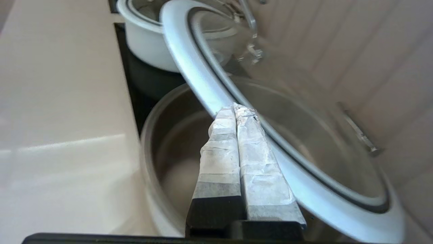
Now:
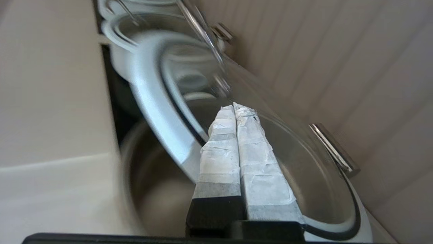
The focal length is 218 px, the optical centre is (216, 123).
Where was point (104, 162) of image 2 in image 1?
[123, 140]
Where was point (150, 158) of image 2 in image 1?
[169, 135]
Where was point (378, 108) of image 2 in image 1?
[407, 84]
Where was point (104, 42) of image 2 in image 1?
[118, 22]
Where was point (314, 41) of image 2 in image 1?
[338, 13]
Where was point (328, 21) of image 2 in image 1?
out of view
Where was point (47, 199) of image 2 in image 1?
[72, 174]
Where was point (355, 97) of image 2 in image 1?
[381, 73]
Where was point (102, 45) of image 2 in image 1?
[116, 25]
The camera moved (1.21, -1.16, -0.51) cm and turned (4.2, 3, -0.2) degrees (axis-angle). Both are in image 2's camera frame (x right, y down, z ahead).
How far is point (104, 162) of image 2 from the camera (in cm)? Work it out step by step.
Match in image 1: (123, 140)
Lens distortion: small
Corrected for the turn = (123, 140) rotated by (-4.2, -3, 0.2) degrees = (108, 156)
Shift in y = 156 − 162 = -6 px, too small to triangulate
Depth ≈ 40.3 cm
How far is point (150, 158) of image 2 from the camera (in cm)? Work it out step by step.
Match in image 1: (169, 135)
Lens distortion: small
Corrected for the turn = (169, 135) rotated by (-4.2, -3, 0.2) degrees = (156, 151)
Shift in y = 151 − 158 = -7 px, too small to triangulate
Depth ≈ 36.6 cm
